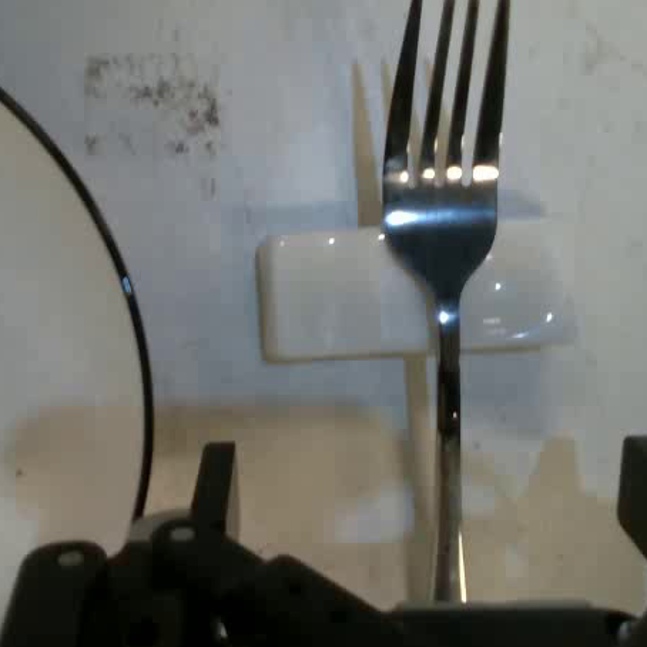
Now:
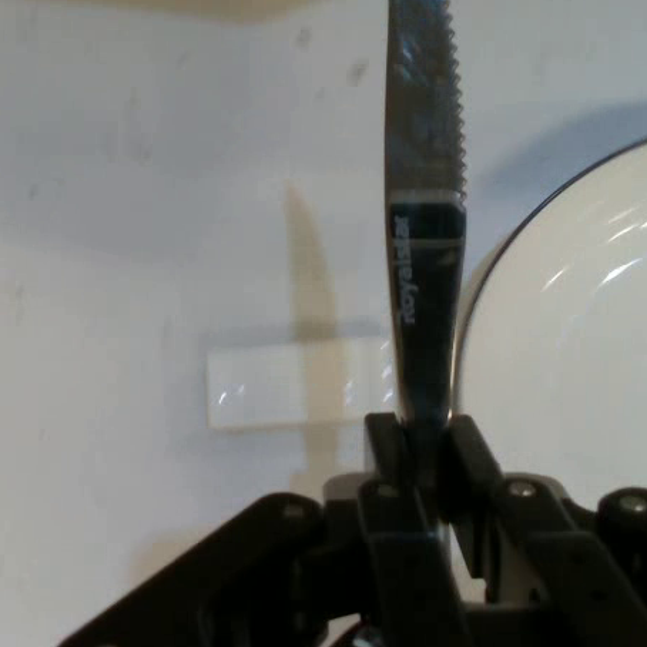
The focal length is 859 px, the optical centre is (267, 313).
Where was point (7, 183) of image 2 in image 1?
out of view
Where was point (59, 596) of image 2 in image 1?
out of view
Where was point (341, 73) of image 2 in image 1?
out of view
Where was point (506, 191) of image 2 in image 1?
out of view
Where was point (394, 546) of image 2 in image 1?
on the gripper
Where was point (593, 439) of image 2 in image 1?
out of view
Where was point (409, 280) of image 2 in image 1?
moved
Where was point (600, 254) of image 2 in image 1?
out of view
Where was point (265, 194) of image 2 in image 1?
out of view
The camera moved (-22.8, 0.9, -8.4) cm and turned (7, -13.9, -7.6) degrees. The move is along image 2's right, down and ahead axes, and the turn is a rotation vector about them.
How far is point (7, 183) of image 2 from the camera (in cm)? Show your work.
In image 1: out of view, so can't triangulate
Depth ≈ 37.9 cm
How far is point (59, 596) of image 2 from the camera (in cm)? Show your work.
In image 1: out of view, so can't triangulate
Depth ≈ 35.1 cm
